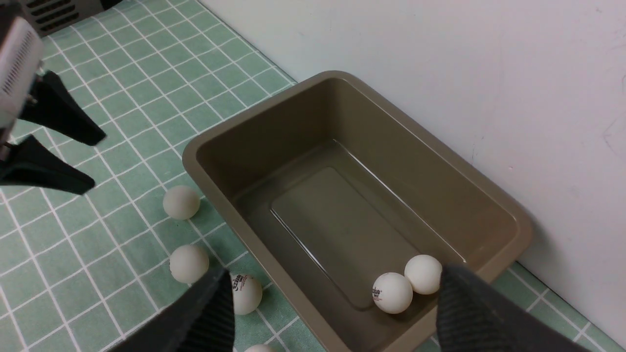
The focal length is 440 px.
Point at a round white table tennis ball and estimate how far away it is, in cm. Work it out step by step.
Pixel: (392, 292)
Opposite edges: (372, 293), (413, 293)
Size in the image = 413 - 372 = 41 px
Physical size ≈ 4.0 cm
Depth = focal length × physical size / size in the image = 440 × 4.0 / 41 = 42.9 cm
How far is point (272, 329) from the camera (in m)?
0.442
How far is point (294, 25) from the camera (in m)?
0.600
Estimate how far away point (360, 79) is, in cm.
54.5
